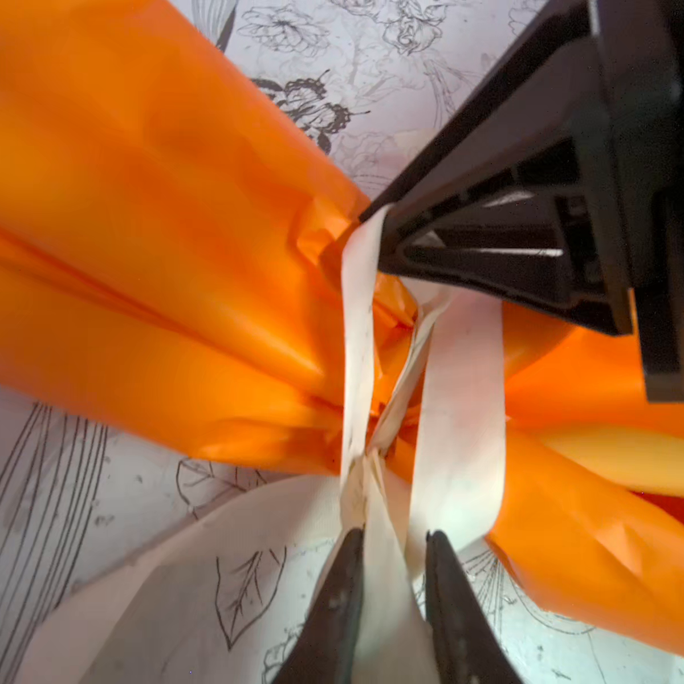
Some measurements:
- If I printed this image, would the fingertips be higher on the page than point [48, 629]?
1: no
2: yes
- 2
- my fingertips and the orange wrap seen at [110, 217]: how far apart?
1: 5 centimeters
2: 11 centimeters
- 2
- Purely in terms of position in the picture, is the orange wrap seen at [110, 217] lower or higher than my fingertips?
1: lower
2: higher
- 2
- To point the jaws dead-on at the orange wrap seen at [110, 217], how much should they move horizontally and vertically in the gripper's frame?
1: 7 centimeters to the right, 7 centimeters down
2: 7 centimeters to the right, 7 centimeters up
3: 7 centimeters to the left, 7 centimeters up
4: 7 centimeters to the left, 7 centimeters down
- 3
